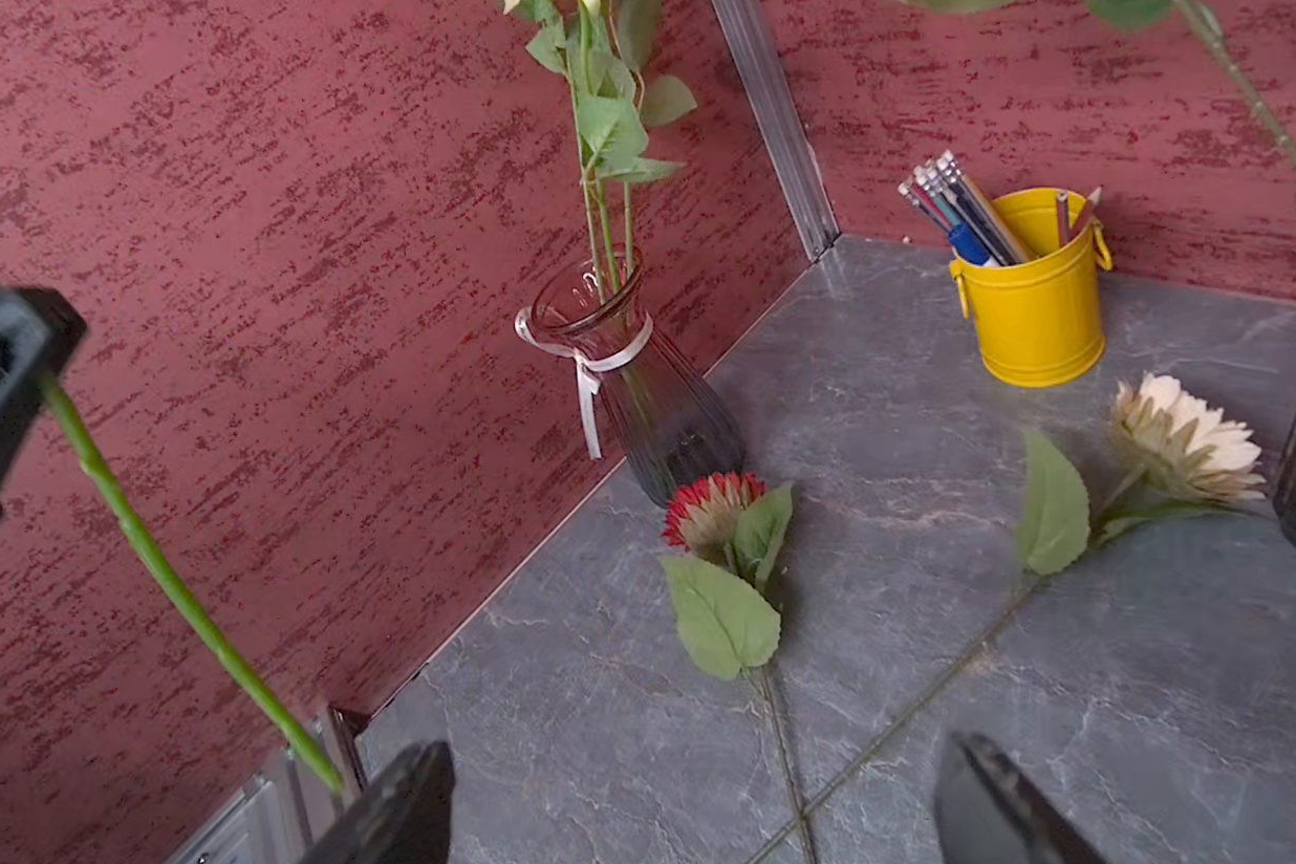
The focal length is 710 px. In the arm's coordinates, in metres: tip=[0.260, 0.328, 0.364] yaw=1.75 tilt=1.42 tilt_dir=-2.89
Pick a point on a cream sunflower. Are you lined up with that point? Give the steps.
Cream sunflower: at (1184, 443)
Where the gripper would land, going straight down: below the picture
Error right in the picture ≈ 0.187 m
Error up in the picture ≈ 0.271 m
Picture right, in the arm's axes = (cos(yaw), sin(yaw)) = (cos(1.75), sin(1.75)) = (-0.178, 0.984)
Picture up, in the arm's axes = (-sin(yaw), cos(yaw)) = (-0.984, -0.178)
Move = error right × picture right + error up × picture up = 0.187 × (-0.178, 0.984) + 0.271 × (-0.984, -0.178) = (-0.300, 0.136) m
Target = tip + move = (0.260, 0.328) + (-0.300, 0.136) = (-0.040, 0.464) m
Length of the move = √((-0.300)² + 0.136²) = 0.329 m
Lined up (within 0.02 m)? 0.329 ≥ 0.02, so no
